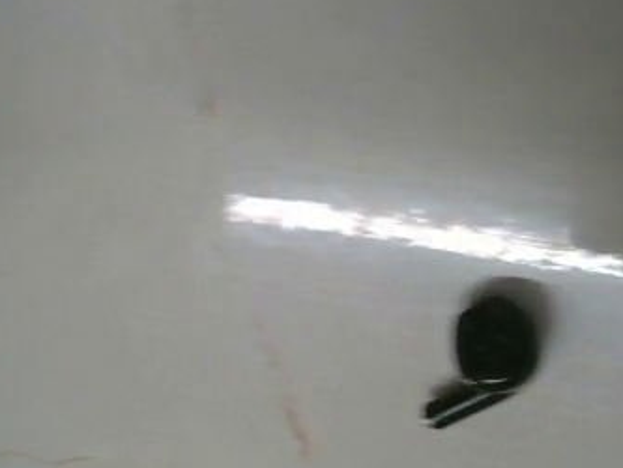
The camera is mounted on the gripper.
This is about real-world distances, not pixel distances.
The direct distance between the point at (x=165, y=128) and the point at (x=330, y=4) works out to 43 millimetres.
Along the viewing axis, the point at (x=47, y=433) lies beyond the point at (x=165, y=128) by 69 millimetres.
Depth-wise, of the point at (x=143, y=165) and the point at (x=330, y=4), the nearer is the point at (x=330, y=4).
